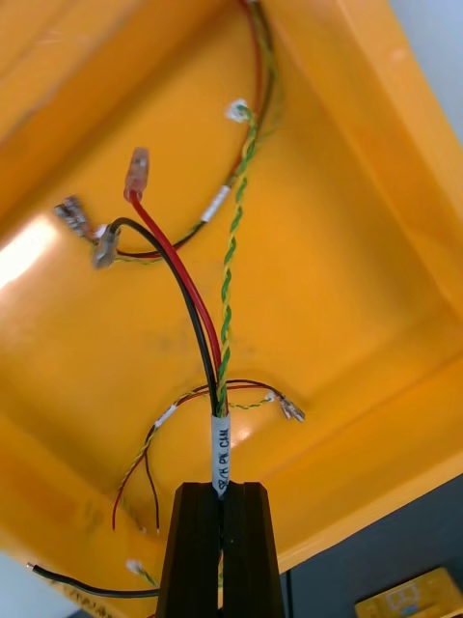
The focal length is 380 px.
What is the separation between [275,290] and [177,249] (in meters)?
0.07

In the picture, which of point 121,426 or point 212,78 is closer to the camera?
point 212,78

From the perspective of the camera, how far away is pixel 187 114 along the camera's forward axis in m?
0.21

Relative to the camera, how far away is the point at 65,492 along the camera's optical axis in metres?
0.28

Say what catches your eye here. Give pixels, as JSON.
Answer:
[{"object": "cable", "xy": [220, 449]}]

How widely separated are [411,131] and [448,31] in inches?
3.82

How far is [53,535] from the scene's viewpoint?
0.26m

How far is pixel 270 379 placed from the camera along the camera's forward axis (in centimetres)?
27.3

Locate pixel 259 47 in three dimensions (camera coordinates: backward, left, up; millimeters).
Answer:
(-203, -20, 140)

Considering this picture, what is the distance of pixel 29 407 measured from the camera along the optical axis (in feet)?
0.91

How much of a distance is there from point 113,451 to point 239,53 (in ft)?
0.92

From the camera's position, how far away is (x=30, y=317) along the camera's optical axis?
25.3 centimetres

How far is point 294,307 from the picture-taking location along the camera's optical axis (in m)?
0.26

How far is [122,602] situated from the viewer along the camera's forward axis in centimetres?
26.6

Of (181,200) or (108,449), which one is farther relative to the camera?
(108,449)

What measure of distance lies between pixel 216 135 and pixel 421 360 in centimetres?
20.6

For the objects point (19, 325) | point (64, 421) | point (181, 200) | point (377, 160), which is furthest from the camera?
point (64, 421)

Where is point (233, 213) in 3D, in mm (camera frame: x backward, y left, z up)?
(-233, -6, 58)
